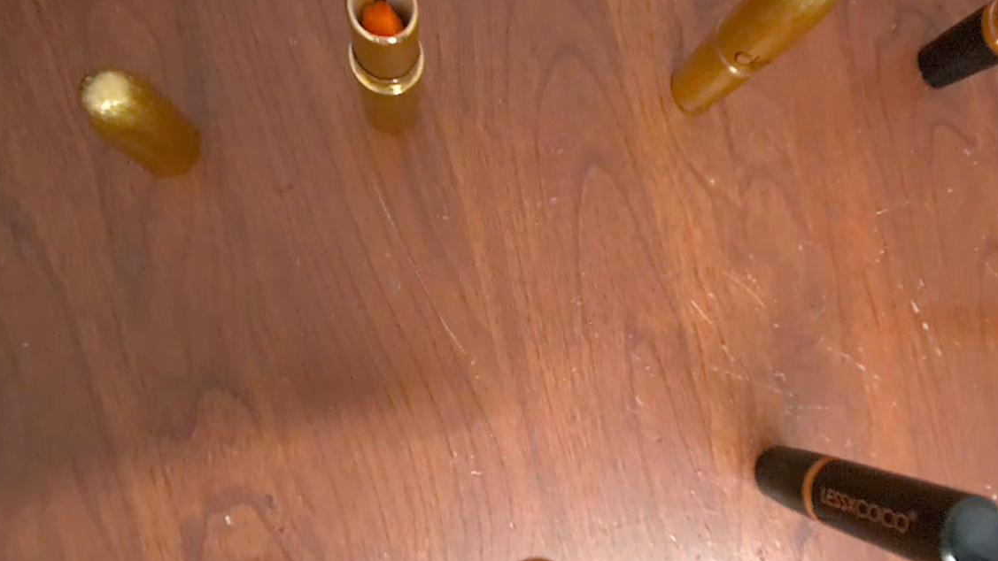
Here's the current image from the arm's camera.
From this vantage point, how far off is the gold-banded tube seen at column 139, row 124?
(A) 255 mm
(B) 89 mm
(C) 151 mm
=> C
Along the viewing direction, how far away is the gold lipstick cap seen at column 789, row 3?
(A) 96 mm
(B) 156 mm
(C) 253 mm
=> B
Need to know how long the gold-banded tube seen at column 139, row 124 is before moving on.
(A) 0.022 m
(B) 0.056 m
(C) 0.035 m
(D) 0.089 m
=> C
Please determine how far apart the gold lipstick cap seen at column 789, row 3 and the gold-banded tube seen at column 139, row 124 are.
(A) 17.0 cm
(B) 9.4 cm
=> A
